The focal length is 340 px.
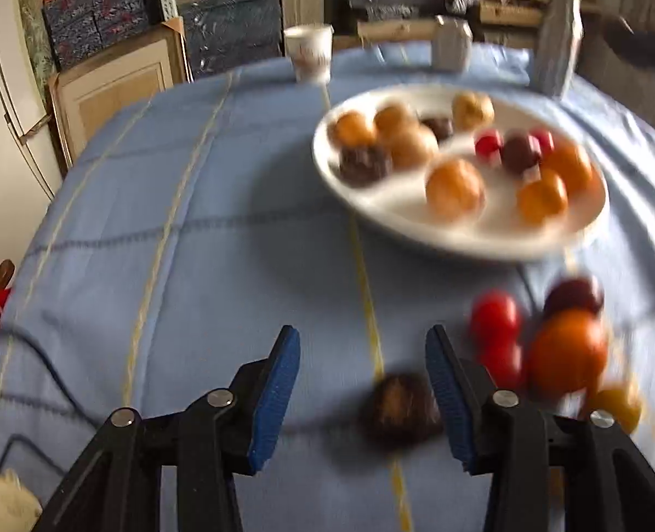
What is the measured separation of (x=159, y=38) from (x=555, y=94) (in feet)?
4.113

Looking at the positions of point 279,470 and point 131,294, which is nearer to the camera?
point 279,470

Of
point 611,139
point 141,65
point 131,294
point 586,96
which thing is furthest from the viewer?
point 141,65

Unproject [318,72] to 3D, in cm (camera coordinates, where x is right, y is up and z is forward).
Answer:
(-2.0, 28.5, 44.0)

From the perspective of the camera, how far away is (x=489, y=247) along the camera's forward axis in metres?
0.170

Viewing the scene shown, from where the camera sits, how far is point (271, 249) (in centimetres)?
24.0

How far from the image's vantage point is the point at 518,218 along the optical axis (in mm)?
223

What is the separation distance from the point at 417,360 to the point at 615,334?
0.463 feet

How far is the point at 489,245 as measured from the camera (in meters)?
0.171

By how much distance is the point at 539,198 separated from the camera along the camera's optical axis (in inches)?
7.78

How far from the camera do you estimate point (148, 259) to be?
0.247 metres

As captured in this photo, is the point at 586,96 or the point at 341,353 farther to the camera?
the point at 586,96

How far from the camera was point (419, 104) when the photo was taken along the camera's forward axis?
327mm

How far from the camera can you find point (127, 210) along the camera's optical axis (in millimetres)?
292

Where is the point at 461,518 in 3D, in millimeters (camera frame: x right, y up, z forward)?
(58, -120, 116)

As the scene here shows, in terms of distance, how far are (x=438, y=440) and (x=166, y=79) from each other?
134.5 cm

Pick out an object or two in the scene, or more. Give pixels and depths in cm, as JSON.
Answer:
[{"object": "orange fruit", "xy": [567, 351], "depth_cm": 12.7}, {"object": "dark chestnut", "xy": [400, 411], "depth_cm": 14.0}, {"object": "dark plum", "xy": [575, 293], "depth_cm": 15.0}, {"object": "small yellow fruit", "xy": [616, 403], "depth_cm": 10.7}]

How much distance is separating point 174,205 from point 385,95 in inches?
9.41
